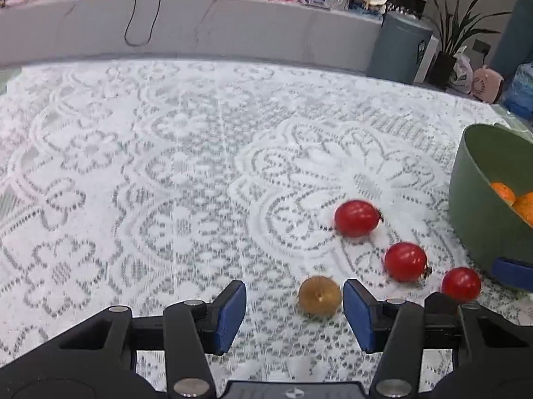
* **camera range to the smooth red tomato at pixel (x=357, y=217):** 27 cm
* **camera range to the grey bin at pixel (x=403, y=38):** 146 cm
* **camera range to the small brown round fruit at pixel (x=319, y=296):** 21 cm
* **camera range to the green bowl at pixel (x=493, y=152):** 35 cm
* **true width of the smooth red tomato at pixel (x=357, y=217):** 3 cm
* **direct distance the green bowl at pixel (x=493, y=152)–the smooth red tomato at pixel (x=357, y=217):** 21 cm
